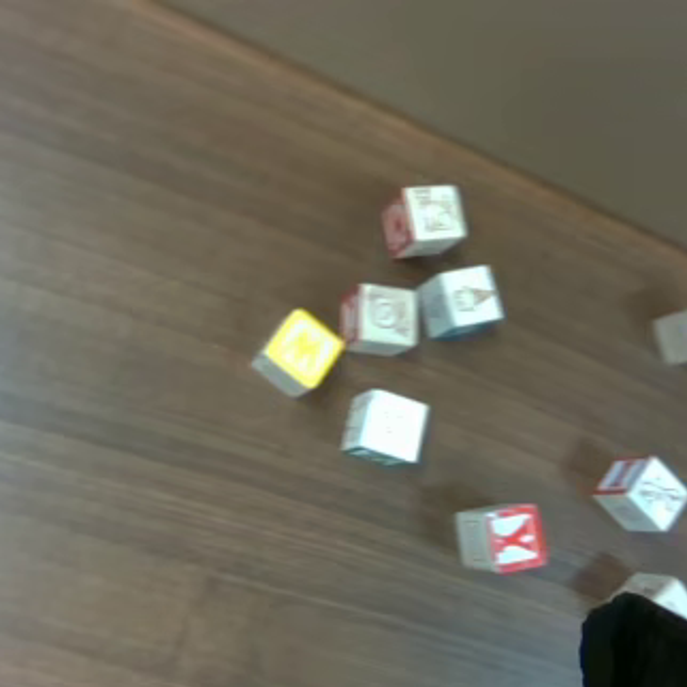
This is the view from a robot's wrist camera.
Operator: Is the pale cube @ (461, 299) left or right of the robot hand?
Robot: Right
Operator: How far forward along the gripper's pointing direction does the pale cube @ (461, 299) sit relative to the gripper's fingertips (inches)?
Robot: Approx. 10.9 in
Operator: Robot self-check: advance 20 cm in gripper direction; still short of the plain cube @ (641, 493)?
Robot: Yes
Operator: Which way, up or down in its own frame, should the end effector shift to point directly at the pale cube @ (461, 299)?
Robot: Down
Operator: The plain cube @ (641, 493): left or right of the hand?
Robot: Right
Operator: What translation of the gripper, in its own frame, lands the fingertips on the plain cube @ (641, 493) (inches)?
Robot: Right: 7.9 in / down: 5.6 in / forward: 9.3 in
